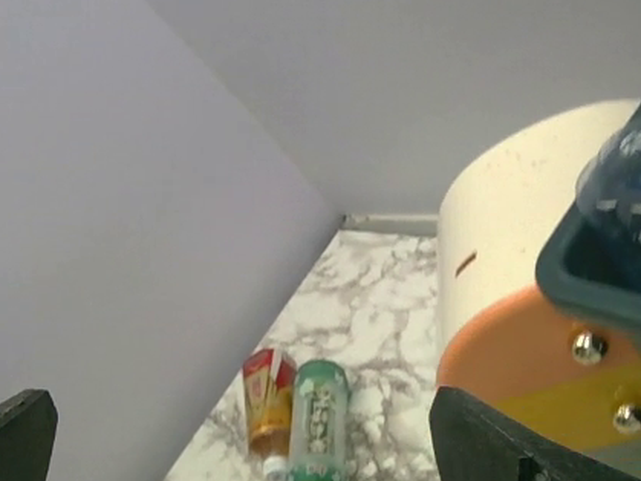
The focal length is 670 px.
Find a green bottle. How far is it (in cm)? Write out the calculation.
Location: (320, 403)
Edge pixels: (290, 452), (346, 453)
Size in the image = sqrt((346 - 290)**2 + (453 - 452)**2) = 56 px
Actual size ~ 6.1 cm
Depth = focal length * actual size / size in the image = 670 * 6.1 / 56 = 73.0 cm
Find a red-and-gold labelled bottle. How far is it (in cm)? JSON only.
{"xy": [266, 368], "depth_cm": 84.3}
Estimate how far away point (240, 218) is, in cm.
101.9
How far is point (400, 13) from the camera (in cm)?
64.5
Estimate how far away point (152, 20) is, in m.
0.907
